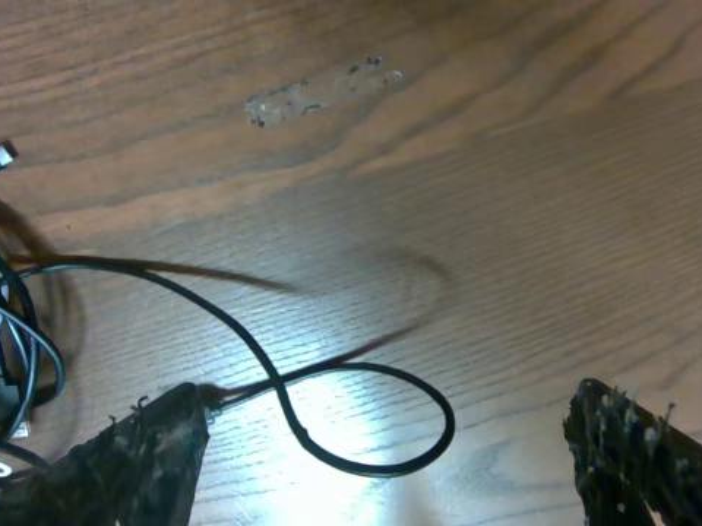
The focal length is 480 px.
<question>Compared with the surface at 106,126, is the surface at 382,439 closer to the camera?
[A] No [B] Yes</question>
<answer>[A] No</answer>
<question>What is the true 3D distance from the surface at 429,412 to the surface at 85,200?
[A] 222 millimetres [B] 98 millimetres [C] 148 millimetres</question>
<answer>[A] 222 millimetres</answer>
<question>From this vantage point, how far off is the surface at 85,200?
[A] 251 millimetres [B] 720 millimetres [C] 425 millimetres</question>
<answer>[A] 251 millimetres</answer>
